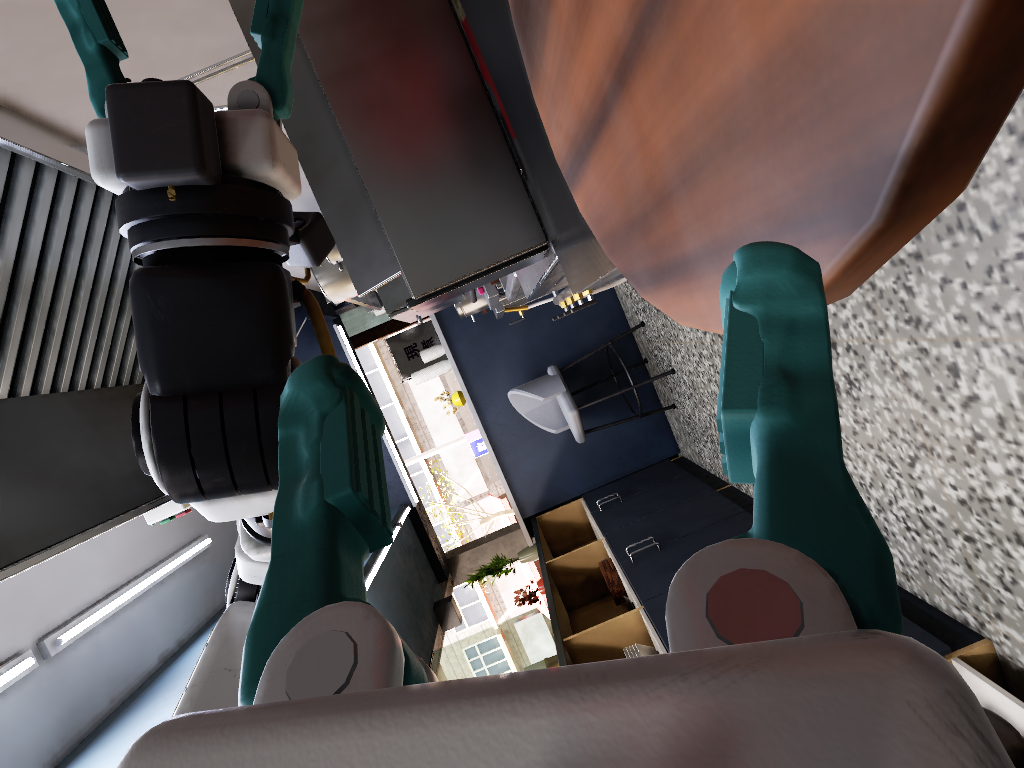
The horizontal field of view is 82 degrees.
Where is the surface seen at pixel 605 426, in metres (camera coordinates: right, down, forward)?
(0.592, 0.269, 3.763)

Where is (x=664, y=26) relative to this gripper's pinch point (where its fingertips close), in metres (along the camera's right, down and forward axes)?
(0.034, -0.082, 0.028)

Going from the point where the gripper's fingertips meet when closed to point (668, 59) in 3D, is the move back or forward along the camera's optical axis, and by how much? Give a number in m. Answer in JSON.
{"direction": "forward", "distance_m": 0.033}

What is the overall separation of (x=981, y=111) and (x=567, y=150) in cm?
22.8

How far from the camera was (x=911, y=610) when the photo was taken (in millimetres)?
1784

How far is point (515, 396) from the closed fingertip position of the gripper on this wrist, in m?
3.70

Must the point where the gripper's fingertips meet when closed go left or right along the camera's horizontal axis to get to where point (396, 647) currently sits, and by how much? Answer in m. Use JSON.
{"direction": "left", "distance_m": 0.019}

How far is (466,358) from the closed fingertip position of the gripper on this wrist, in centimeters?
397.8

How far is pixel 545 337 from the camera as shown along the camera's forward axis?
160.94 inches

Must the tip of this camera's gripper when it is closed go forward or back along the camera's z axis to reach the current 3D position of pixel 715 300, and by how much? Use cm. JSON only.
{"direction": "forward", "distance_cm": 6.9}

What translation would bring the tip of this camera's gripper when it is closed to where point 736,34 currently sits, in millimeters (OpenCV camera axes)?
(42, -64, 0)

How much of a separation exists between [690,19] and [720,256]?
6.3 centimetres

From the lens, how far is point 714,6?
12.6cm

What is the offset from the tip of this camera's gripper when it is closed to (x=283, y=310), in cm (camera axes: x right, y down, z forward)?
(-10.1, -2.3, 12.7)

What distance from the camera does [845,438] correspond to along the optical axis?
6.102 feet

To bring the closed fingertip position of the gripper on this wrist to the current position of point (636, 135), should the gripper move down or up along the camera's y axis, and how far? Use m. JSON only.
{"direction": "up", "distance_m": 0.075}

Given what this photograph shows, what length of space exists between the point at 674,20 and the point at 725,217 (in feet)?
0.16

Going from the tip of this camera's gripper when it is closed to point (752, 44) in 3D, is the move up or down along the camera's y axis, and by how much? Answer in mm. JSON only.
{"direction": "up", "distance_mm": 60}

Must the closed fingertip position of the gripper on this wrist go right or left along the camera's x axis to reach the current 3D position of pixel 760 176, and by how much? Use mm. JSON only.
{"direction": "right", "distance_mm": 52}

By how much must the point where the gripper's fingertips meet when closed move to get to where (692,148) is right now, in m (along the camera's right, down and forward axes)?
(0.045, -0.057, 0.041)
